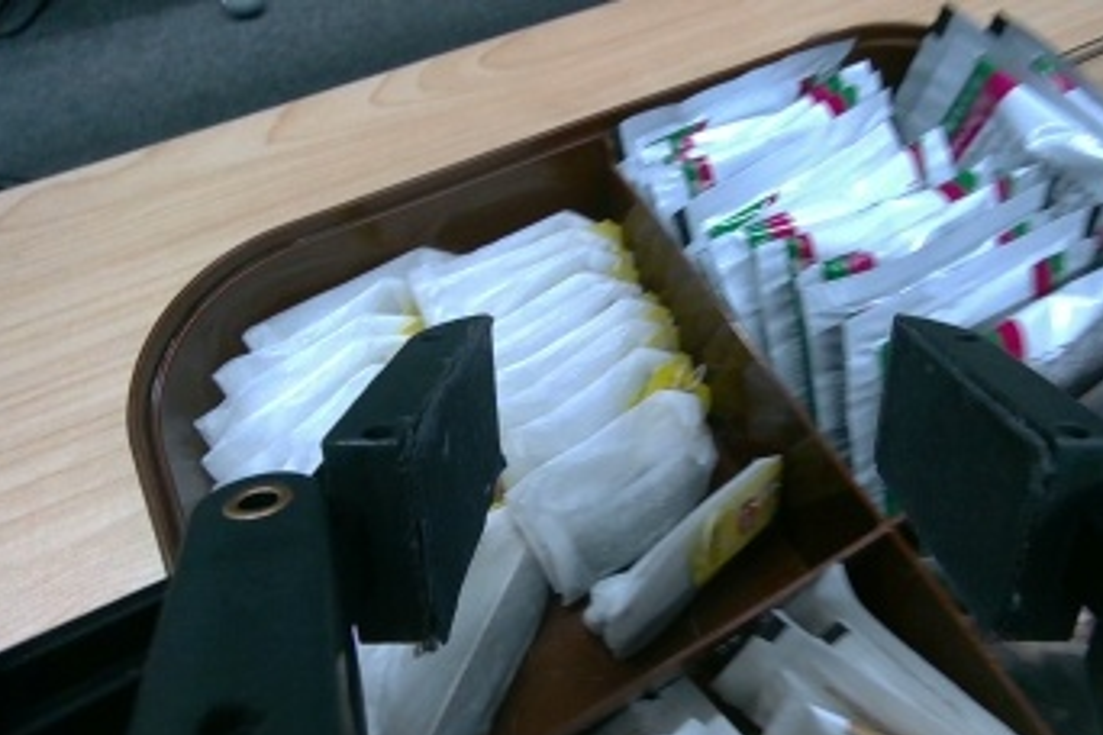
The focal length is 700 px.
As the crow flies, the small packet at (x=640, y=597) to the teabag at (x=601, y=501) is 2.9 cm.
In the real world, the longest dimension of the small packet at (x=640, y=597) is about 5.9 cm.
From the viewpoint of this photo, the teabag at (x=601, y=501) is 17.2 cm away.
